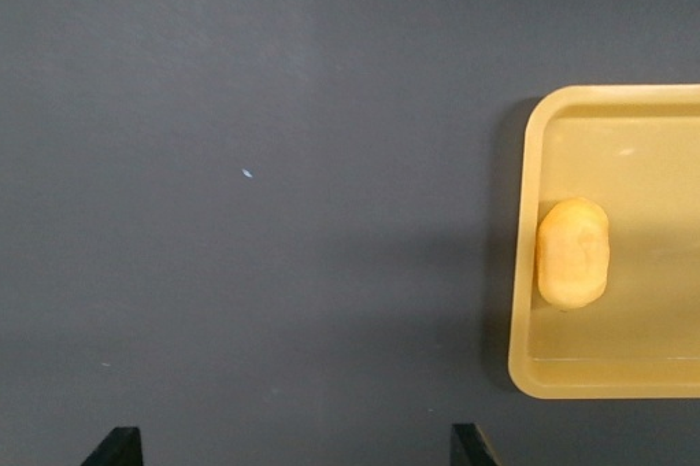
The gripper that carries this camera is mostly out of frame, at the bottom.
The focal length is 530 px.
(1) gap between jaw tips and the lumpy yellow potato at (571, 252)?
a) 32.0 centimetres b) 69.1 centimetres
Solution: a
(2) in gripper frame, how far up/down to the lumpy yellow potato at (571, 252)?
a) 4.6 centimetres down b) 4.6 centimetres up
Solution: b
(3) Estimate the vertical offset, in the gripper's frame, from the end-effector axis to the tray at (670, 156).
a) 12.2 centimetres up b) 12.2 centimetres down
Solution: a
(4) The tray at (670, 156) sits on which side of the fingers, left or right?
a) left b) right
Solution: b
